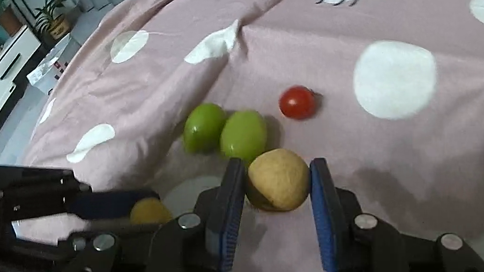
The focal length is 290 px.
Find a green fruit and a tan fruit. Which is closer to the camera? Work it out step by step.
Green fruit: pixel (204, 125), depth ≈ 22.7 cm
Tan fruit: pixel (279, 174), depth ≈ 10.7 cm
Depths: 10.7 < 22.7
Closer: tan fruit
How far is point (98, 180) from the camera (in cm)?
23.0
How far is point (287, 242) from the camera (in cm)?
17.5
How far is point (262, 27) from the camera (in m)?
0.290
